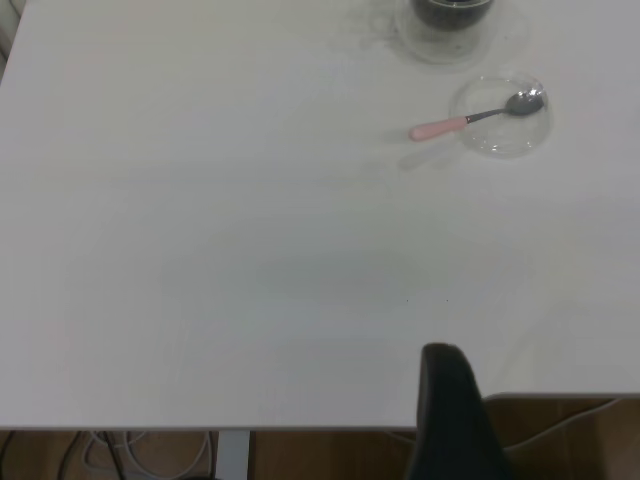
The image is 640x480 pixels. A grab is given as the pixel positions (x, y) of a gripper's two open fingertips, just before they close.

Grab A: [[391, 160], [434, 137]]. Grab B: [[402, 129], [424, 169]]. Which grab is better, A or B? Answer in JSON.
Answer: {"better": "B", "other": "finger_hits_object"}

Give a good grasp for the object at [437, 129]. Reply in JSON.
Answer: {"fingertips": [[426, 118], [456, 157]]}

